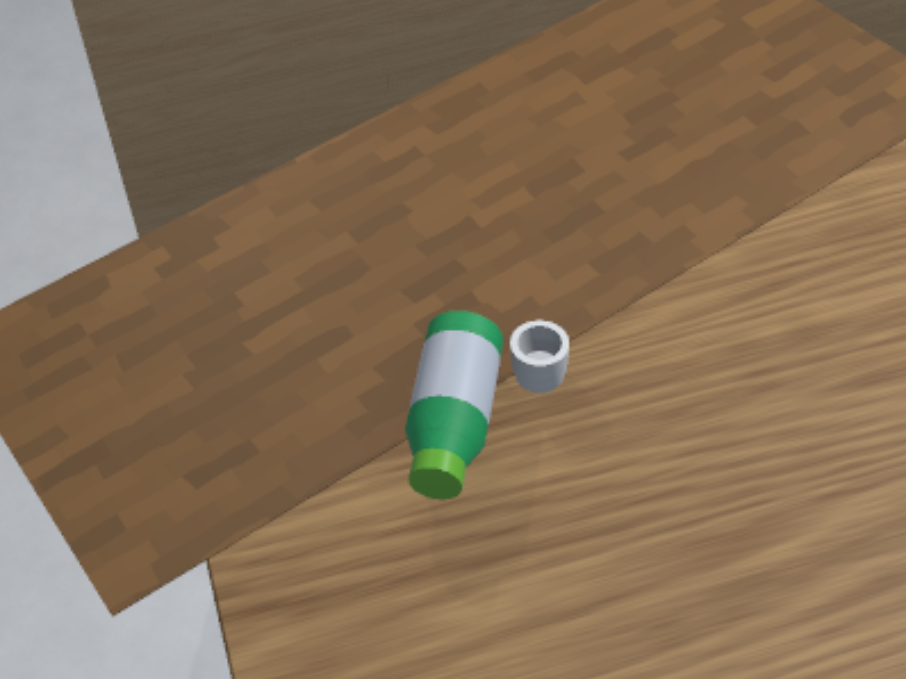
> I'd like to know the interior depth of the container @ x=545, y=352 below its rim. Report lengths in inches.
approximately 0.9 in
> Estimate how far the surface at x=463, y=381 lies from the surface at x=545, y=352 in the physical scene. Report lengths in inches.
approximately 3.1 in
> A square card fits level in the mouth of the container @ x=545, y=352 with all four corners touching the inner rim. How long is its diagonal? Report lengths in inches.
approximately 1.0 in
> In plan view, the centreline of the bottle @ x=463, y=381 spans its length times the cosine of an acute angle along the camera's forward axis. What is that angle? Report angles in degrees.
approximately 12 degrees
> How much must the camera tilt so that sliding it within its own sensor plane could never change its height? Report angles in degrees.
approximately 40 degrees
